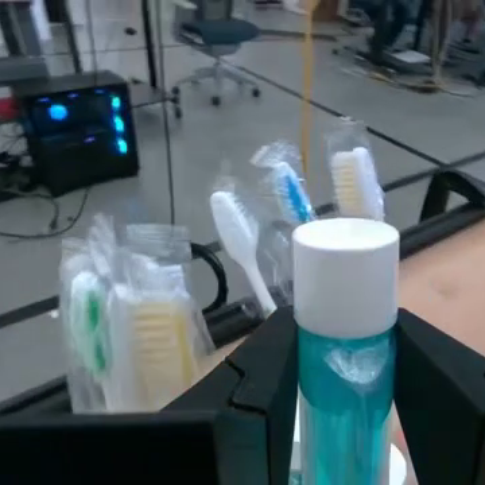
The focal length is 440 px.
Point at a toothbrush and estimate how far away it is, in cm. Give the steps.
Location: (354, 174)
Edge pixels: (334, 189), (378, 182)
Apparent size = √((378 - 334)² + (189 - 182)²) = 45 px
True size ≈ 1.8 cm
Depth = focal length × true size / apparent size = 440 × 1.8 / 45 = 17.6 cm
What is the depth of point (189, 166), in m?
2.40
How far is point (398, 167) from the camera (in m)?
2.56
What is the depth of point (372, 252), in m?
0.09
